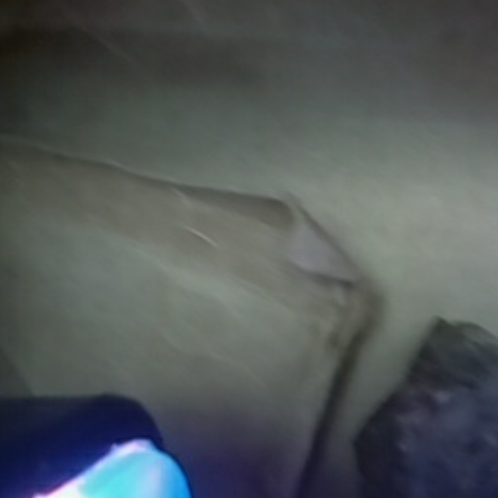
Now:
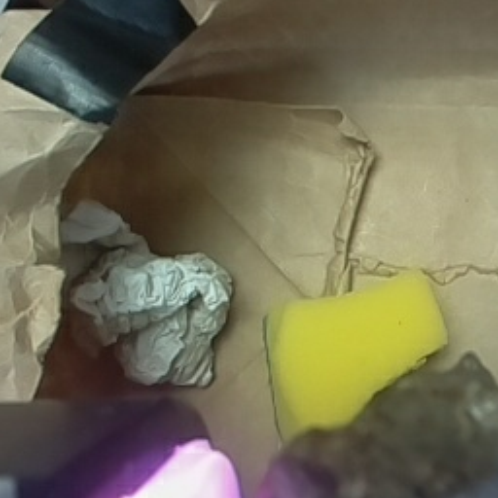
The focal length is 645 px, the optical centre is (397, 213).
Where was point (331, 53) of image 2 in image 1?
[288, 55]
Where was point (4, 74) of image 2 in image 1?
out of view
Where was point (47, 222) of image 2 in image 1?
out of view
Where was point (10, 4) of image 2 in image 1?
out of view
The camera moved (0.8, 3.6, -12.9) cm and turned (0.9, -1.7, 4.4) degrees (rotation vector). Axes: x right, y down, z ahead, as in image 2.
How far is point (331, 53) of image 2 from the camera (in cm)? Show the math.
In image 1: (288, 55)
Lens distortion: small
Without the rotation = (288, 55) rotated by (-0.9, 1.7, -4.4) degrees = (297, 74)
Disparity in x = 297 - 331 = -34 px
Pixels from centre = 297 - 397 = -100 px
Depth = (focal length * move right - pixels from centre * move ahead) / disparity = (645 * 0.8 - (-100) * (-12.9)) / (-34) = (516 - 1290) / (-34) = -774 / (-34) = 22.8 cm
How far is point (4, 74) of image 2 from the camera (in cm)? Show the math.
In image 1: out of view, so can't triangulate
Estimated depth ≈ 12.7 cm
